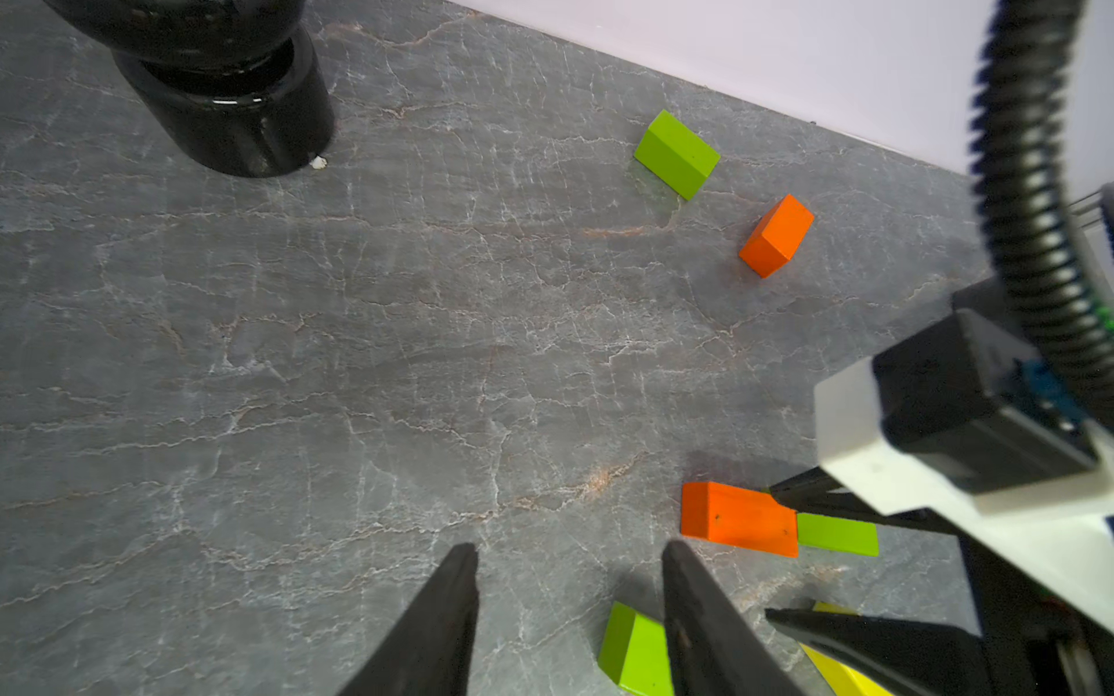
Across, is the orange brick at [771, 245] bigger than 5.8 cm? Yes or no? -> No.
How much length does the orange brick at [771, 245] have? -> 6.4 cm.
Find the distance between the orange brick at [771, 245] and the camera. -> 30.4 cm.
